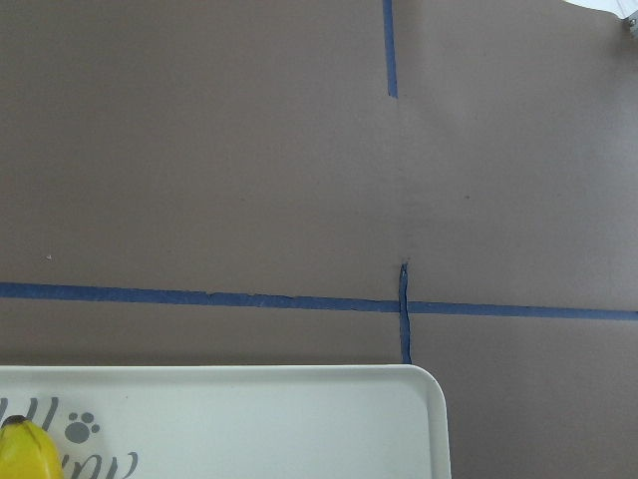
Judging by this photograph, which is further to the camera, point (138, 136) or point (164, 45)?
point (164, 45)

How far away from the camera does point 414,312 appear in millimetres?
402

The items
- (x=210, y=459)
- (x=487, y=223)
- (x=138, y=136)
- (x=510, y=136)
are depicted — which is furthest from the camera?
(x=510, y=136)

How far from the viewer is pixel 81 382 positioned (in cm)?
30.1

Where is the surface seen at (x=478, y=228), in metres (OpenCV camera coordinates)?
(0.155, -0.014, 0.450)

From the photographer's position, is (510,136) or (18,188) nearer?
(18,188)

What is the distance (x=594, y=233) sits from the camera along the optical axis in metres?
0.503

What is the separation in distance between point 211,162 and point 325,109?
0.119 m

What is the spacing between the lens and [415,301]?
1.327ft

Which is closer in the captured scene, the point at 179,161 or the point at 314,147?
the point at 179,161

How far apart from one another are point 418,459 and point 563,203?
1.024ft

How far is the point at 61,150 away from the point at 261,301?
183 millimetres

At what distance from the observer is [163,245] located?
1.126 ft

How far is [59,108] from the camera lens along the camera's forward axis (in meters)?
0.342

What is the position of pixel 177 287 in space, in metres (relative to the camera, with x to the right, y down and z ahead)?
(-0.104, 0.033, 0.339)

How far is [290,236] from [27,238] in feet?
0.612

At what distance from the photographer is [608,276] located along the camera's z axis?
49.4 centimetres

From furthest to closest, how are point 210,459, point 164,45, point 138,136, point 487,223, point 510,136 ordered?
point 510,136
point 487,223
point 164,45
point 138,136
point 210,459

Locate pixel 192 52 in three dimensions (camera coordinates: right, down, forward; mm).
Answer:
(-107, -160, 391)

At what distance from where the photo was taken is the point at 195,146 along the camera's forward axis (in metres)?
0.371

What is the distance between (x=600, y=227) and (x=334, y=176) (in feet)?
1.036

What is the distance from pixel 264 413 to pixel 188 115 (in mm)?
239

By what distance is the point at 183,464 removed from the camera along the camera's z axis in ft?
1.016
